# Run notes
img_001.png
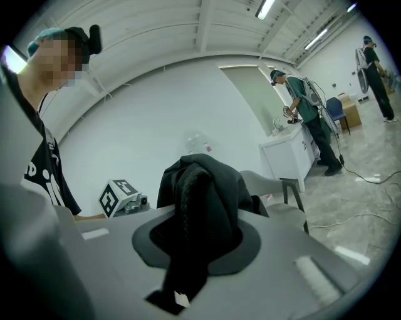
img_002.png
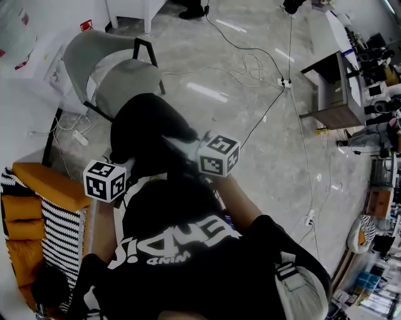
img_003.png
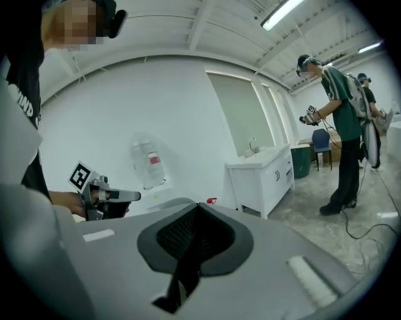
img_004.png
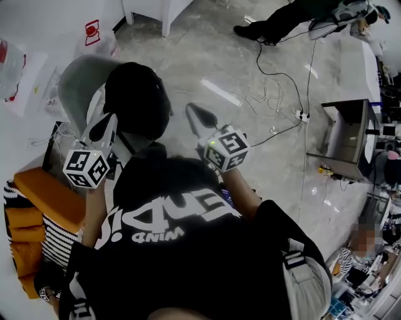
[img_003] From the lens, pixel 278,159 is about 0.997 metres away.
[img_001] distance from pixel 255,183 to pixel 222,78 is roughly 1.844 metres
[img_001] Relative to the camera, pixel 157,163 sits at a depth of 1.151 metres.
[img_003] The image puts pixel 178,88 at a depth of 1.169 metres.
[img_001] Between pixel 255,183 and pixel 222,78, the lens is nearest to pixel 255,183.
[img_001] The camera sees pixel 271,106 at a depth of 1.701 metres.
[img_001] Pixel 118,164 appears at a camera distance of 1.083 metres.
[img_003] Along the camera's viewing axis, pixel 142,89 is 0.996 metres out.
